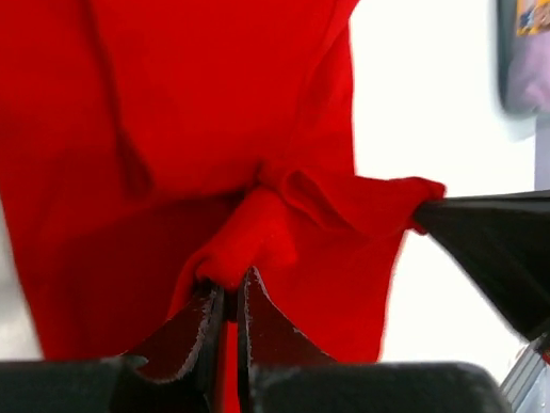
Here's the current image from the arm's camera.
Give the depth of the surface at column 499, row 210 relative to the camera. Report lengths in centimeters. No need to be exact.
20 cm.

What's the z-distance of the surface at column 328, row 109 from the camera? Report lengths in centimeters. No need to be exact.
27 cm.

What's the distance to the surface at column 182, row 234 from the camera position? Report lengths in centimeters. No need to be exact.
20 cm.

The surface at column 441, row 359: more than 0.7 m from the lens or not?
No.

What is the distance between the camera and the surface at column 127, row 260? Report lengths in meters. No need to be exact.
0.18 m.

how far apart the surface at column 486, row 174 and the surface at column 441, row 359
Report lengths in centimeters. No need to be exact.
22 cm.

